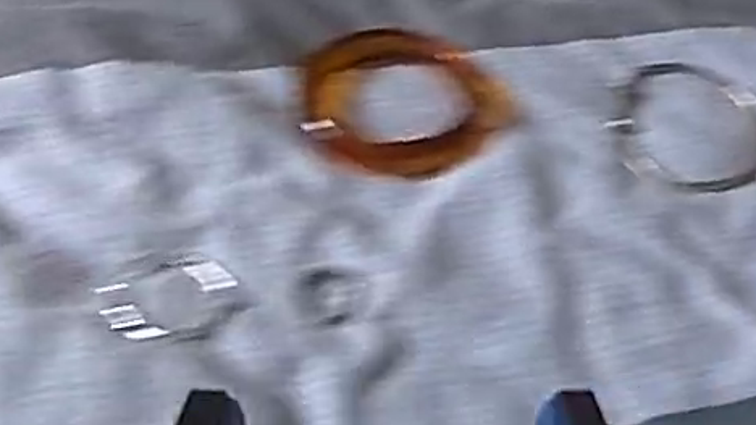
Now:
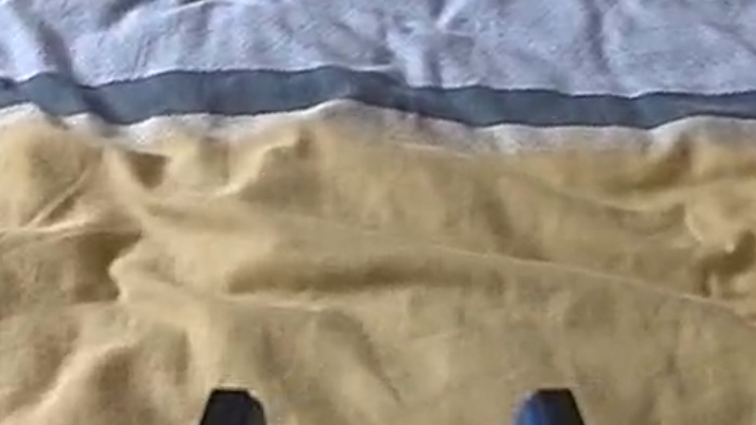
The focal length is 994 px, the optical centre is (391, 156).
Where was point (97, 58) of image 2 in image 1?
out of view
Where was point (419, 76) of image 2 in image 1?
out of view
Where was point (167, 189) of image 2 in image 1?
out of view
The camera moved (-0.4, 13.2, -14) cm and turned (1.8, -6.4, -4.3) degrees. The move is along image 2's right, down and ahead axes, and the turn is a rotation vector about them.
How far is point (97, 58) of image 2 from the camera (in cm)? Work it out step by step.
In image 1: out of view, so can't triangulate
Estimated depth ~ 42.6 cm
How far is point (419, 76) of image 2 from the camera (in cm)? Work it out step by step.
In image 1: out of view, so can't triangulate
Estimated depth ~ 43.3 cm
